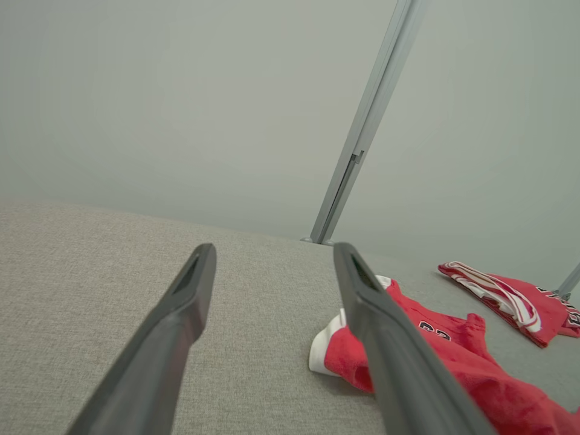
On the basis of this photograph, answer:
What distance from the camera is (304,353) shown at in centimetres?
26.1

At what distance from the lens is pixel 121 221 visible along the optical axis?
15.27 inches

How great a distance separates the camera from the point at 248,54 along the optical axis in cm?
59.1

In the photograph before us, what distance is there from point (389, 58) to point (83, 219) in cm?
66.9

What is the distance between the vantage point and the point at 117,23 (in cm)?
52.0

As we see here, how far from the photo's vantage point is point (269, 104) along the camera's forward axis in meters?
0.64

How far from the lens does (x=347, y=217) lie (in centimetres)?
82.7

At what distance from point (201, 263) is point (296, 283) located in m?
0.28

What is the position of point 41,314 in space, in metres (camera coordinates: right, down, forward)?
(-0.191, 0.075, 0.219)

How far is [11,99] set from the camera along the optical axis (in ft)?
1.75

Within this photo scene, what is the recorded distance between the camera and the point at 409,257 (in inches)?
36.67

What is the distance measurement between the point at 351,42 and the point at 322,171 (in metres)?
0.29

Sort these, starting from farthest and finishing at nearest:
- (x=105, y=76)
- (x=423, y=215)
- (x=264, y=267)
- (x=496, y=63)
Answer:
(x=423, y=215) → (x=496, y=63) → (x=105, y=76) → (x=264, y=267)

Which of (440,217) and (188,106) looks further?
(440,217)

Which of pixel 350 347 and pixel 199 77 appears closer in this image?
pixel 350 347

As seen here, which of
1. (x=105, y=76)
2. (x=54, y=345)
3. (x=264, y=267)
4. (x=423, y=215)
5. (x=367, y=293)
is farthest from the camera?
(x=423, y=215)

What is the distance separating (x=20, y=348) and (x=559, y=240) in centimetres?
137.4

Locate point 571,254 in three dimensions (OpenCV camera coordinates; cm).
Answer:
(100.5, 13.3, 105.5)

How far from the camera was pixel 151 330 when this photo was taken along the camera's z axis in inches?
2.73

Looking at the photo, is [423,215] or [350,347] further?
[423,215]

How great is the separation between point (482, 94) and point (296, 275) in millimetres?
695

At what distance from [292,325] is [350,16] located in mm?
616

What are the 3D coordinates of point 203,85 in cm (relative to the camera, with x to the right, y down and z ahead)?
(-17.7, -27.2, 60.0)
